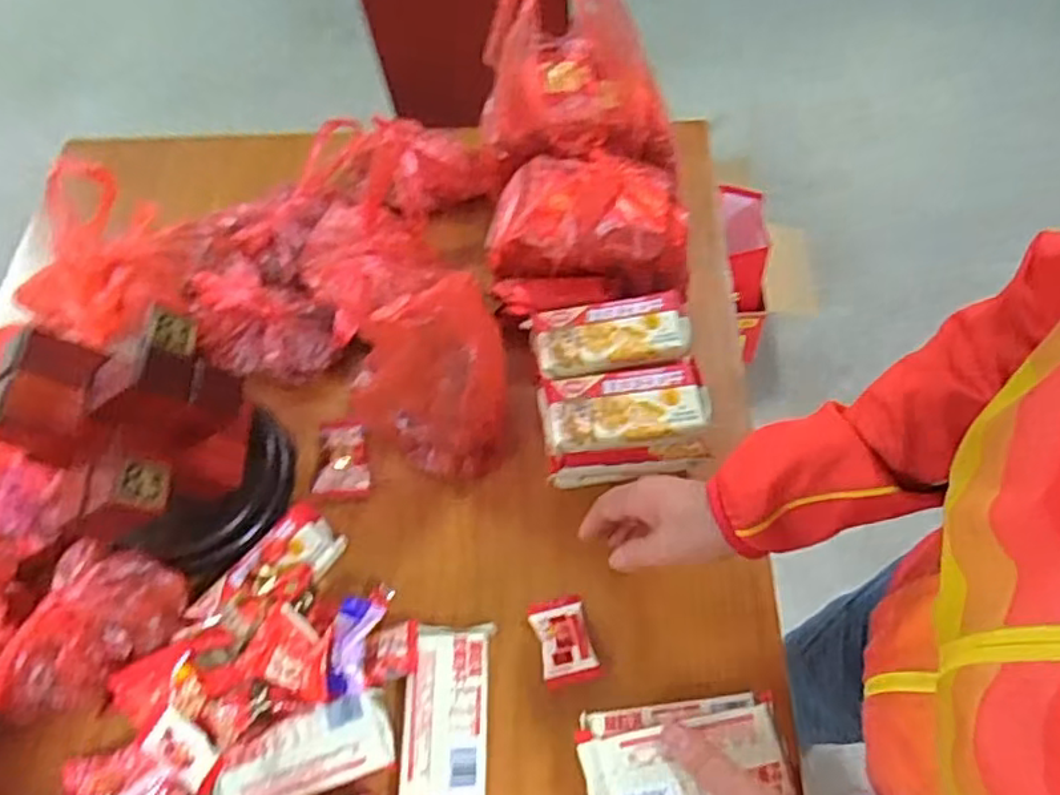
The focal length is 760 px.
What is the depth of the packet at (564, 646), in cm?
63.0
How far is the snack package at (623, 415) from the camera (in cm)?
66.4
